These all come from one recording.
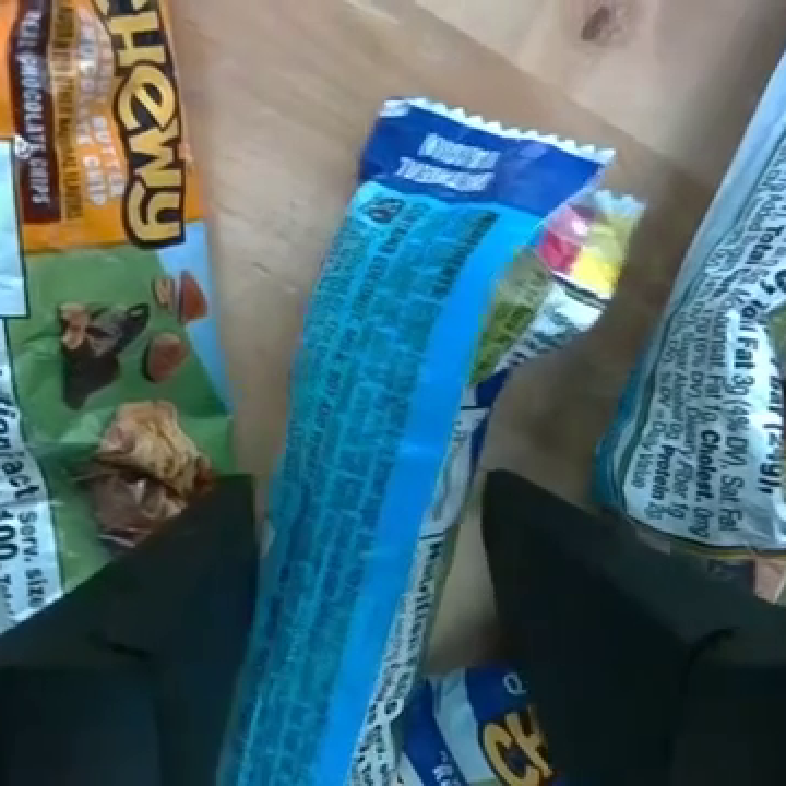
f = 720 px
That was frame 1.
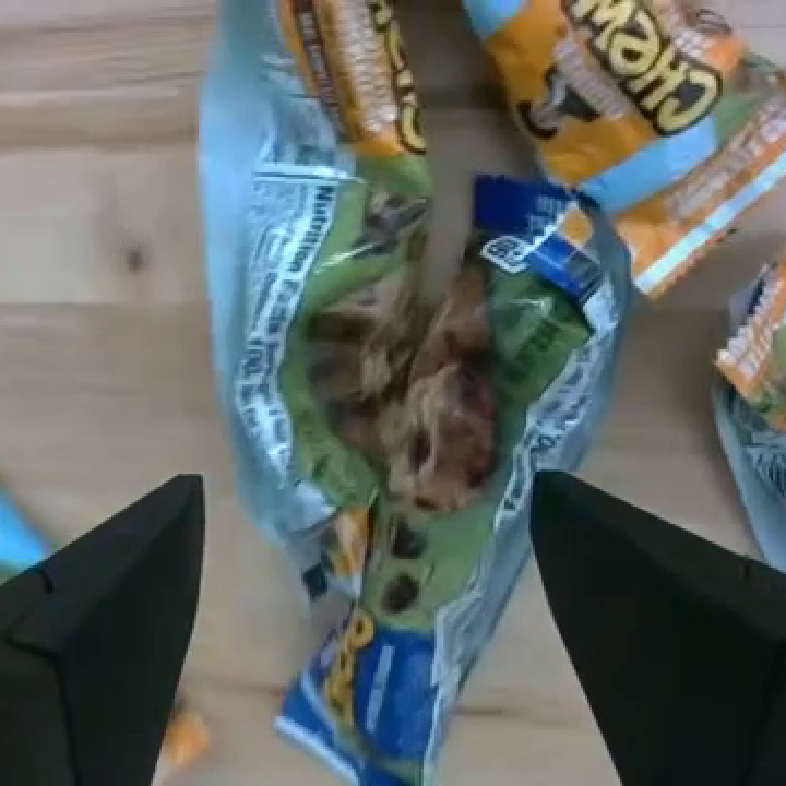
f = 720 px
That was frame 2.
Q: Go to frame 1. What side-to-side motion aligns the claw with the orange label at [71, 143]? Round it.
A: Left 4 cm.
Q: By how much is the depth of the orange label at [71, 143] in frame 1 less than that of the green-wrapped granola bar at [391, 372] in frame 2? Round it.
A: 4 cm.
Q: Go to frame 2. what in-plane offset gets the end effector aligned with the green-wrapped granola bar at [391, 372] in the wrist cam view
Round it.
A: Right 0 cm / up 1 cm.
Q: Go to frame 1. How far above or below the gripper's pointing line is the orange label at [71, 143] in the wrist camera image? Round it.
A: Up 5 cm.
